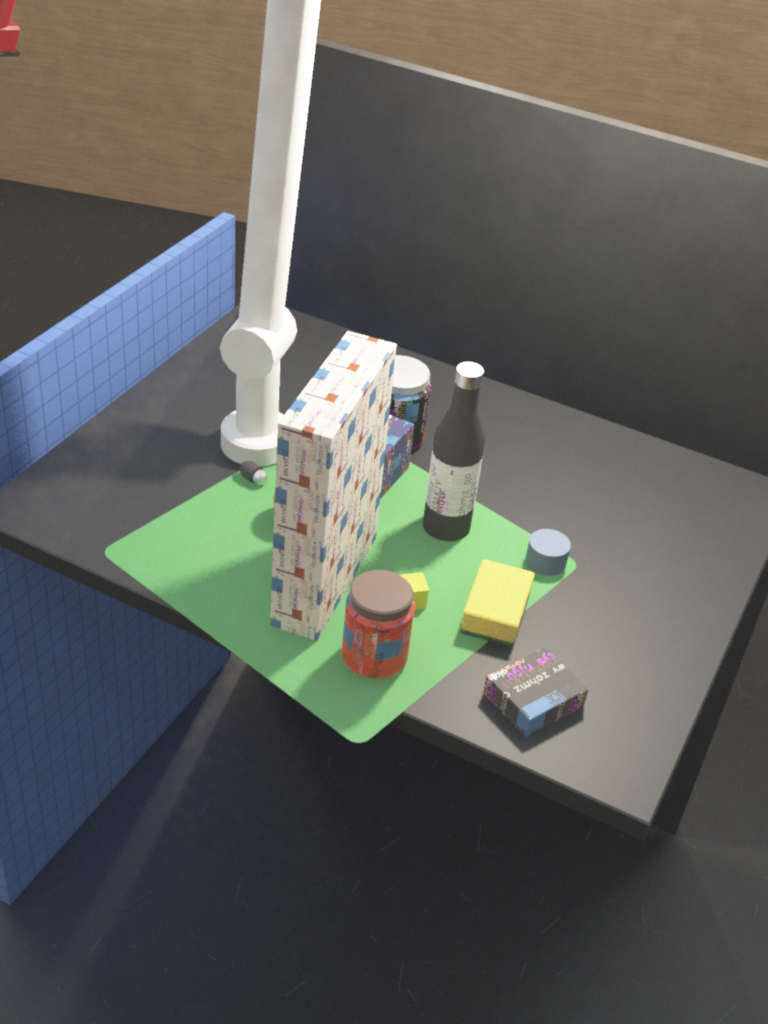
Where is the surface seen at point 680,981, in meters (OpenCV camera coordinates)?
(0.480, 0.759, 2.042)

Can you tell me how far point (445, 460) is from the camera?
147.0 centimetres

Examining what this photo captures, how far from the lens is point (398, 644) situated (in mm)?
1329

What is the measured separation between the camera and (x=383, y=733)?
238.8 centimetres

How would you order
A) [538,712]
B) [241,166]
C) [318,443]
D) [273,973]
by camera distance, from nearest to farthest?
[318,443] → [538,712] → [273,973] → [241,166]

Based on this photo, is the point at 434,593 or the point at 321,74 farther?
the point at 321,74

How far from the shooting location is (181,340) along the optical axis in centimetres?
189.0

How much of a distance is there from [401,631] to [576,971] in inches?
39.14

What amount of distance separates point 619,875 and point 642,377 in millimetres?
917

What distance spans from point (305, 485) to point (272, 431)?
0.370 meters

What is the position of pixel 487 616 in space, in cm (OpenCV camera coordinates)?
(11.5, 11.6, 139.8)

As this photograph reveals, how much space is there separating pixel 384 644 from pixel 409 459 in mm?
381

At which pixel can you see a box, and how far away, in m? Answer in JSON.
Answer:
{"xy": [535, 691], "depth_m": 1.328}

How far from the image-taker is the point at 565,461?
169.0 cm

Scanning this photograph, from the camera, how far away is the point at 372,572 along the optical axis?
1339 millimetres

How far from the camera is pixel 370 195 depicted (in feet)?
5.992

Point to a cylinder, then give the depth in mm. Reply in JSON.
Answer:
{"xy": [547, 552], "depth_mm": 1495}

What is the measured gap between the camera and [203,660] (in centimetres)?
239.5

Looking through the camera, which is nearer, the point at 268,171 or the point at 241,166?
the point at 268,171
